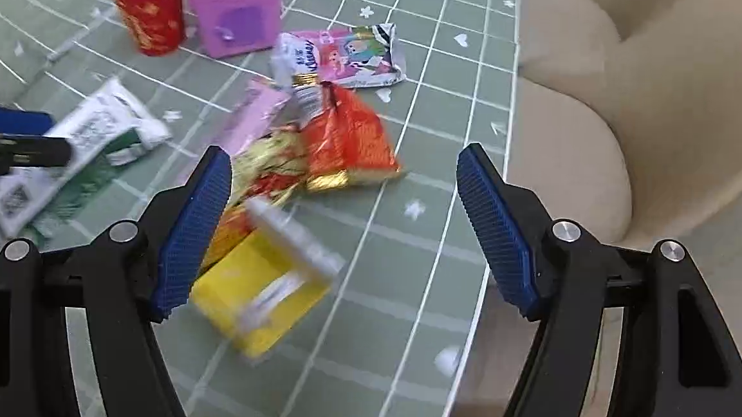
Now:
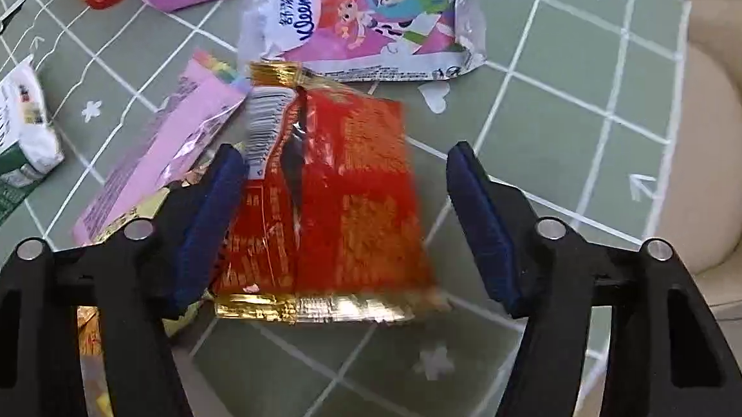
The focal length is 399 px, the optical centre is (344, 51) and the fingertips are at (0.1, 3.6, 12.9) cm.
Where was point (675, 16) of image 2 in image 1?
[512, 51]
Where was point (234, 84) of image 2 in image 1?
[283, 90]
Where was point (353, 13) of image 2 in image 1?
[337, 57]
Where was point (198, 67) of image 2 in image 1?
[256, 84]
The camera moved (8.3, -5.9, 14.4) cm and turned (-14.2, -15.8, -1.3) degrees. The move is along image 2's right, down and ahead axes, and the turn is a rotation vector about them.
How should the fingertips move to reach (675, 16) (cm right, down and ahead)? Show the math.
Same point in image 1: (512, 51)
Lens distortion: too large to triangulate
Depth by eye ≈ 15.8 cm
Right of the camera ≈ 17.7 cm
Down from the camera ≈ -1.9 cm
From the fingertips = (right, down, depth) - fingertips = (17.7, -1.9, 15.8) - (0.1, 3.6, 12.9) = (17.6, -5.5, 2.9) cm
Between the fingers? no
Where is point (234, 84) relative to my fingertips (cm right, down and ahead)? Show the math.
Same point in image 1: (283, 90)
Lens distortion: small
Without the rotation = (283, 90) rotated by (14.2, 15.8, 1.3) degrees = (395, -10)
Parallax in x = 395 - 234 = 161 px
Pixels from centre = 395 - 344 = 51 px
Depth = (focal length · move right - pixels from centre · move ahead) / parallax = (399 · 8.3 - 51 · 14.4) / 161 = (3311.7 - 734.4) / 161 = 2577.3 / 161 = 16.0 cm
Right of the camera = (x - centre x) · depth / focal length = (234 - 344) · 16.0 / 399 = -4.4 cm
Down from the camera = (y - centre y) · depth / focal length = (84 - 51) · 16.0 / 399 = 1.3 cm
From the fingertips = (right, down, depth) - fingertips = (-4.4, 1.3, 16.0) - (0.1, 3.6, 12.9) = (-4.5, -2.3, 3.1) cm
Between the fingers? no
